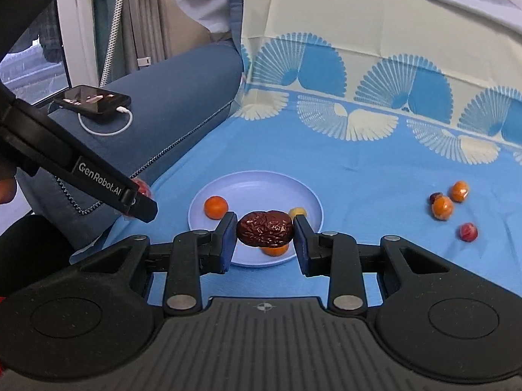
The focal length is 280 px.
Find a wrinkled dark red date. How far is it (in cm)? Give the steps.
Pixel: (258, 228)
Edge pixels: (265, 211), (265, 247)
Size in the image = 247 - 211 = 36 px
Real size ~ 1.8 cm
Depth = focal length * real size / size in the image = 280 * 1.8 / 36 = 14.0 cm
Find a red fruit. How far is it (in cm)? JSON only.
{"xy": [468, 232], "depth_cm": 34.9}
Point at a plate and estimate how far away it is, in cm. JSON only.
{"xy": [248, 191], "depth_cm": 47.6}
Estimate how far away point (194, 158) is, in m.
0.563
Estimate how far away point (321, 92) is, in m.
0.748
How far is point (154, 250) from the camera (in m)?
0.090
